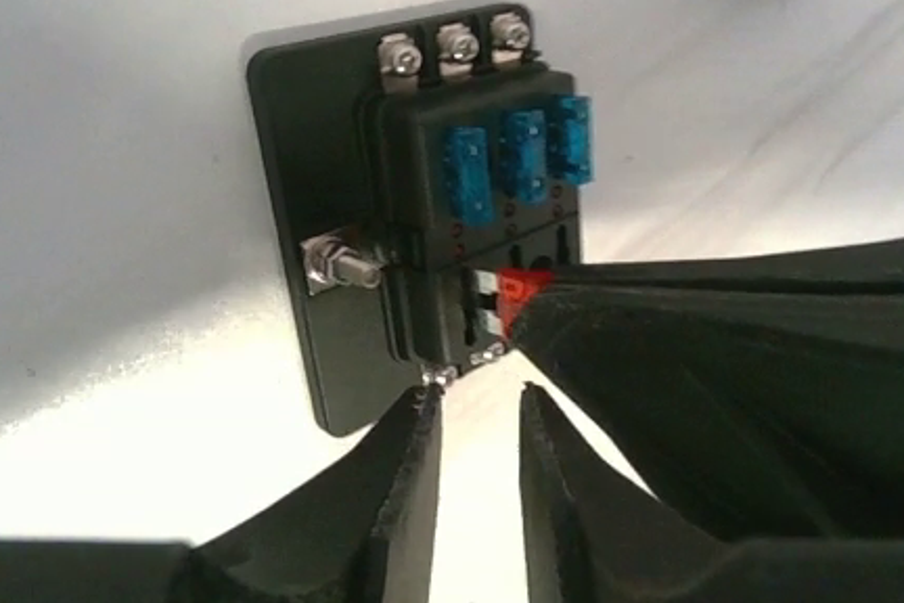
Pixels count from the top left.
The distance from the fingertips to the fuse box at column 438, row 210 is 0.036m.
